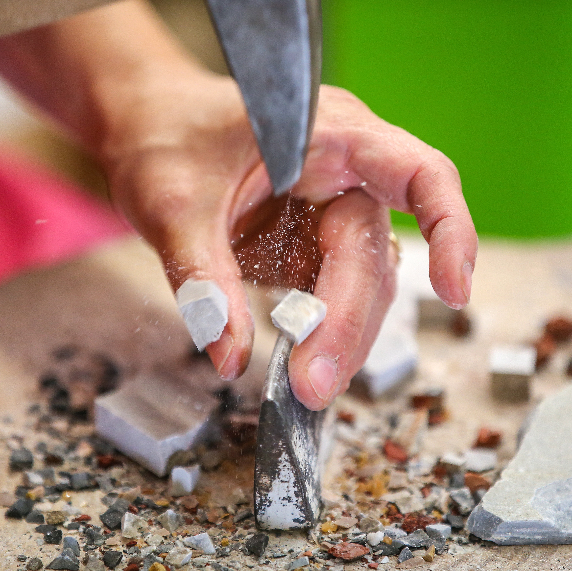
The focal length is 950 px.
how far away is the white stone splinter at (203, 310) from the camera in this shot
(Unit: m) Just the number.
0.282

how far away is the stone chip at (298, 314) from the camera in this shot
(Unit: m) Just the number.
0.283

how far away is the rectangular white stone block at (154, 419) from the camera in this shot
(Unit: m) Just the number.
0.324

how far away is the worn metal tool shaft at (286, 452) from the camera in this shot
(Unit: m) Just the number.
0.277

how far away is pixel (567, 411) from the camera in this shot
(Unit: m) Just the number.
0.328

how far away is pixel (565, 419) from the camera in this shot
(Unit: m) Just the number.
0.324

